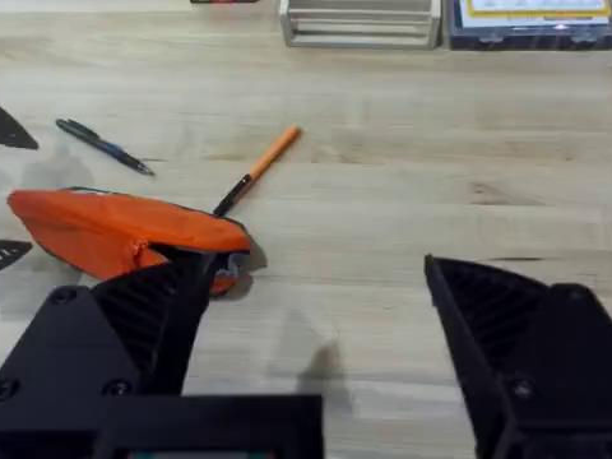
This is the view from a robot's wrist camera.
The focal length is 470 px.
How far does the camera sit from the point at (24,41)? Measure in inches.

The camera is 24.5 inches from the point at (24,41).

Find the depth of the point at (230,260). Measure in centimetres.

Around 43.0 centimetres.

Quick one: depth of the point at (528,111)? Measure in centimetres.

Around 51.6 centimetres.

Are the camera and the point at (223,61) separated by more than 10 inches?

yep

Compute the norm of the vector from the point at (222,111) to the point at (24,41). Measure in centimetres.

roughly 30.3 centimetres

